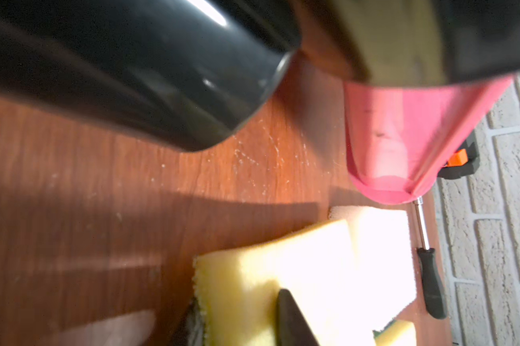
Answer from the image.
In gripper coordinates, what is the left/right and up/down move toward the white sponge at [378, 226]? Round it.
Right: 10 centimeters; down: 5 centimeters

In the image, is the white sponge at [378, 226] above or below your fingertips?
Above

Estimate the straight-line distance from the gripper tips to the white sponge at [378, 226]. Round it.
14 centimeters

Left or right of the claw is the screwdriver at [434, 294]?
Right

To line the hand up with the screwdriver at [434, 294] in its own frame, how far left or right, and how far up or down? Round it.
Right: 25 centimeters; down: 23 centimeters

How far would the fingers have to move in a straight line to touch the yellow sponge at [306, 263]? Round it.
3 centimeters

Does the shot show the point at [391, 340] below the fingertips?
Yes

